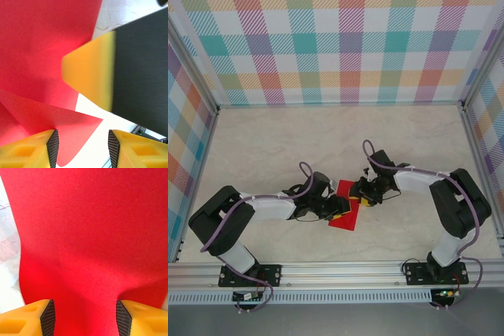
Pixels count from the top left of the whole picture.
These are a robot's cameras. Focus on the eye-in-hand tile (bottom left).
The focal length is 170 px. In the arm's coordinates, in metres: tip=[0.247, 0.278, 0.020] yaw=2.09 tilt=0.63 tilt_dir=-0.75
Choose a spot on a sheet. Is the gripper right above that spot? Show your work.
Sheet: at (107, 215)
Spot straight below the gripper: (94, 296)
Error right in the picture ≈ 0.004 m
Error up in the picture ≈ 0.052 m
Picture right, in the arm's axes = (cos(yaw), sin(yaw)) = (cos(2.09), sin(2.09)) = (-0.496, 0.868)
Picture up, in the arm's axes = (-sin(yaw), cos(yaw)) = (-0.868, -0.496)
Move = error right × picture right + error up × picture up = 0.004 × (-0.496, 0.868) + 0.052 × (-0.868, -0.496) = (-0.047, -0.022) m
Goal = tip + move = (0.247, 0.278) + (-0.047, -0.022) = (0.200, 0.256) m
Distance to move = √((-0.047)² + (-0.022)²) = 0.052 m
Lined up (within 0.02 m)? 0.052 ≥ 0.02, so no
